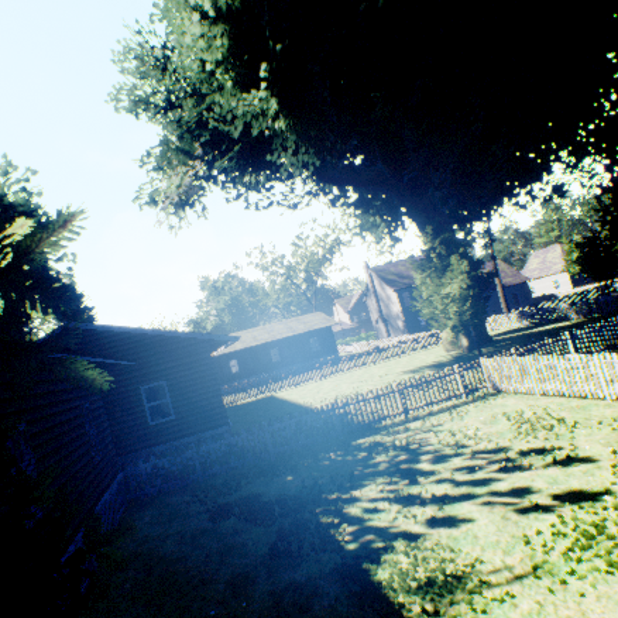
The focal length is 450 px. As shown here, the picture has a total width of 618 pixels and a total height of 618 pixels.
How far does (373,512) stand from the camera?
9.13 metres

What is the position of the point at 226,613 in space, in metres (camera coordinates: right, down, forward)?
(-1.28, 4.62, 6.63)

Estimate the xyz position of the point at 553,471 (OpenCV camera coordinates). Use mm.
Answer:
(4649, 3163, 9160)

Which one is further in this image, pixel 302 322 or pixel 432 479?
pixel 302 322

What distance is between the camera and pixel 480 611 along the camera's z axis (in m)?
5.53

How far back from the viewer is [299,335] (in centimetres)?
5406

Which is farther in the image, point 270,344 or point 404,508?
point 270,344

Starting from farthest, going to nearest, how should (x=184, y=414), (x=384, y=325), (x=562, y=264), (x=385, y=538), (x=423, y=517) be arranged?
1. (x=562, y=264)
2. (x=384, y=325)
3. (x=184, y=414)
4. (x=423, y=517)
5. (x=385, y=538)

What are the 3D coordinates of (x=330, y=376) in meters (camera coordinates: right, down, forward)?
(1.68, 5.89, 39.44)

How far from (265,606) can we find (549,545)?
4.17 m

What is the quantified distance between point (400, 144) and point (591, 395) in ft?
65.0

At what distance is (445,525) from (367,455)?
5303mm

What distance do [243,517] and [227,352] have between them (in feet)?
133

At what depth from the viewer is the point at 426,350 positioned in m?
40.0

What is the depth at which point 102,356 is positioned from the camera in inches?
356

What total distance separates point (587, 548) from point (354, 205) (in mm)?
34929

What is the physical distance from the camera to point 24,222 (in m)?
4.06

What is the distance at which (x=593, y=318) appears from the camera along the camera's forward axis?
33095mm

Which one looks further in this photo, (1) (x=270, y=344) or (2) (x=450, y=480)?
(1) (x=270, y=344)

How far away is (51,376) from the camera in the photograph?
31.1ft

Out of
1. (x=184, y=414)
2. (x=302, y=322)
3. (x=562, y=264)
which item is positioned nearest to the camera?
(x=184, y=414)

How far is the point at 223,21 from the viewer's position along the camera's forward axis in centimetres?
2260

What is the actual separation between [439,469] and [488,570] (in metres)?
4.41
